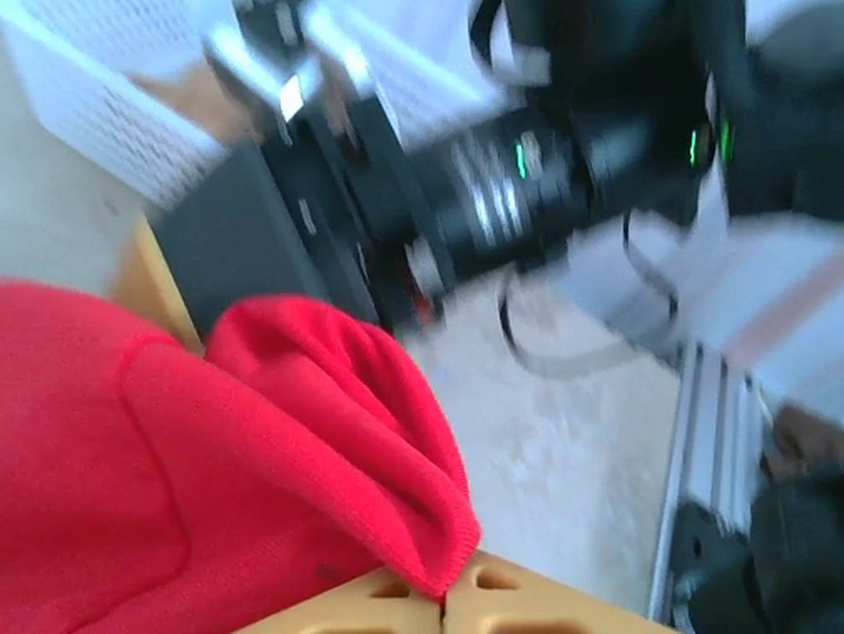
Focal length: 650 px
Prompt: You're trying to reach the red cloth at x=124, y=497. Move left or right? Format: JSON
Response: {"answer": "left"}

